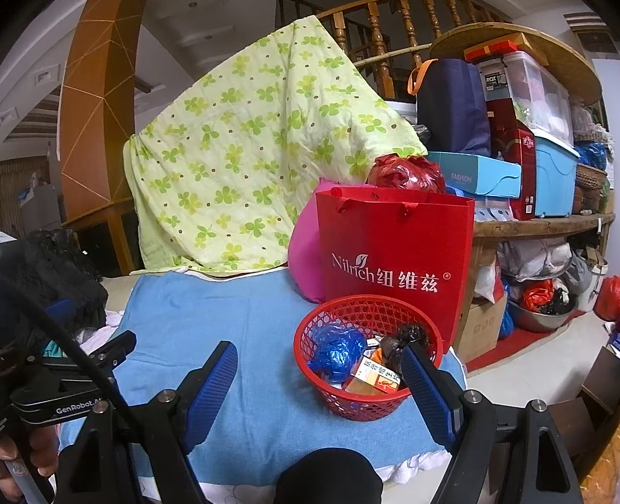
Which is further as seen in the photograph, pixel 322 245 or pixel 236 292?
pixel 236 292

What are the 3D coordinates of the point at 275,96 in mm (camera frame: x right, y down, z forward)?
(-180, -806, 1130)

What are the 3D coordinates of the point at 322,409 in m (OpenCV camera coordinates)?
(0.021, 0.278, 0.390)

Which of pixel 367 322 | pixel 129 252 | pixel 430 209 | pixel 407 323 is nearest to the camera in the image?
pixel 430 209

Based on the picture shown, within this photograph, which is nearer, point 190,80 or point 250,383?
point 250,383

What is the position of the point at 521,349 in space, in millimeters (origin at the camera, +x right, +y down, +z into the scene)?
(1023, 443, 840)

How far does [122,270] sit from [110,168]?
20.89 inches

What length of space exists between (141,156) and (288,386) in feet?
4.383

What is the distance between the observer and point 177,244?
1.177 metres

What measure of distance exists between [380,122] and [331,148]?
20.1 cm

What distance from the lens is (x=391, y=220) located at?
42.6 centimetres

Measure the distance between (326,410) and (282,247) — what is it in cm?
85.5

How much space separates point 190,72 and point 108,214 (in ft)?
11.207

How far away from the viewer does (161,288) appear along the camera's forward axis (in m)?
0.860

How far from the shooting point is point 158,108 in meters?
3.259

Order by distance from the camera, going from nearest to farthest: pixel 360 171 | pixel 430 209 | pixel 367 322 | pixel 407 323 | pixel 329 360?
pixel 329 360 < pixel 430 209 < pixel 407 323 < pixel 367 322 < pixel 360 171

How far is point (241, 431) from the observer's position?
346 mm

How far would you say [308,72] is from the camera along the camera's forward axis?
98.6 cm

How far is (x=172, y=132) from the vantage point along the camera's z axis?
110.7 centimetres

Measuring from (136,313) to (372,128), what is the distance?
1059mm

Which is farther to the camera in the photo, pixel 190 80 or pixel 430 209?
pixel 190 80

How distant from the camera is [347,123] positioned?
81.9 cm

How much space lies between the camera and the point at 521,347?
2.778 feet
